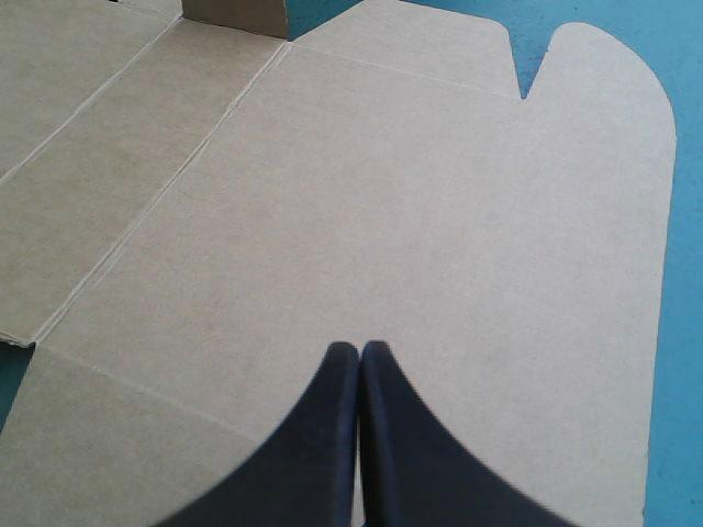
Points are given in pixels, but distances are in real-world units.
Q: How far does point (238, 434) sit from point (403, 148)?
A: 203 mm
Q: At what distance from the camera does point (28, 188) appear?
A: 323 mm
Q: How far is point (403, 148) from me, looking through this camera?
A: 356 mm
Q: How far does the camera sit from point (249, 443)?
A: 239 mm
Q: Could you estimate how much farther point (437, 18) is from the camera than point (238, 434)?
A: 207 mm
